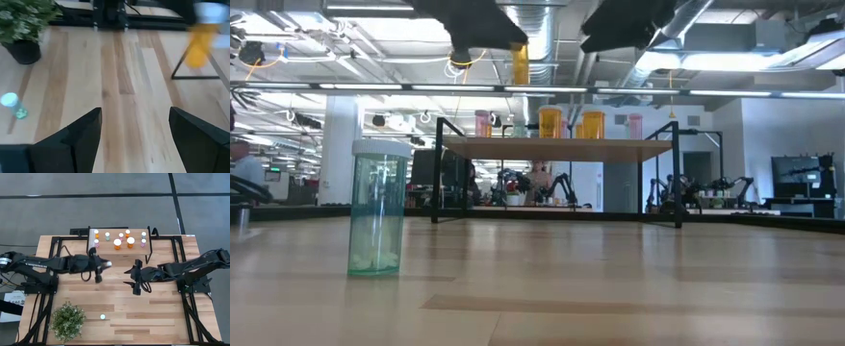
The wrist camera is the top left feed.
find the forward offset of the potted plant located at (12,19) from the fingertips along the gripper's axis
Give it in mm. 212 mm
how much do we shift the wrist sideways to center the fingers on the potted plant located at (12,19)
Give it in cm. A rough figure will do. left by 21 cm
